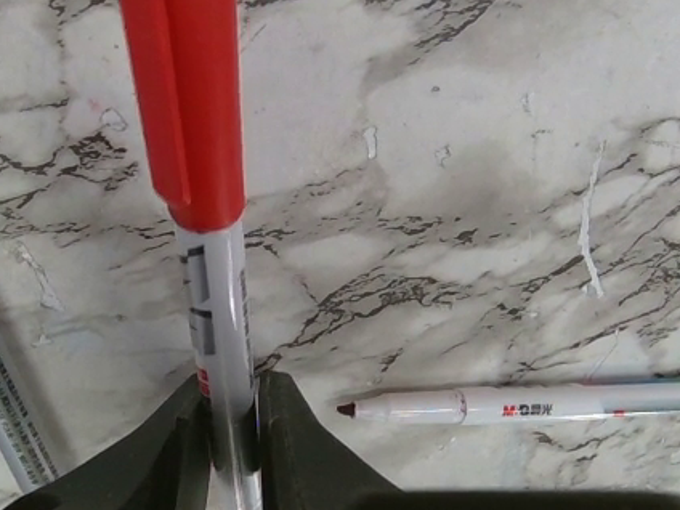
Operator: Is the fingertip distance to the red-capped pen near <183, 90> shorter than 4cm? Reply YES or NO.
Robot: NO
